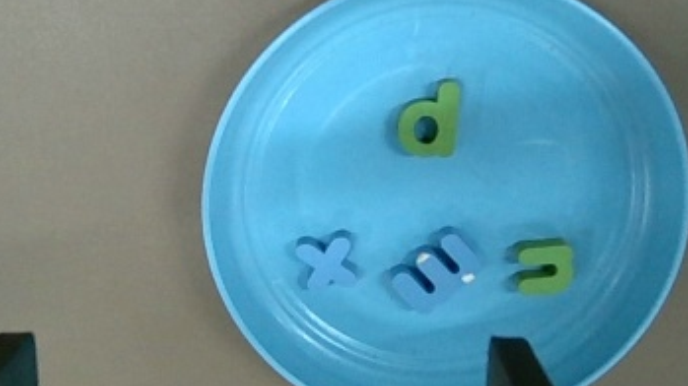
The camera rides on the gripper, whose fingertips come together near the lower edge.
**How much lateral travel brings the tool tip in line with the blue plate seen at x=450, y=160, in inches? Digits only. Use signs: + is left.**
-2.8

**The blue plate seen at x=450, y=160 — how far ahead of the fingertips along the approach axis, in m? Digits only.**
0.168

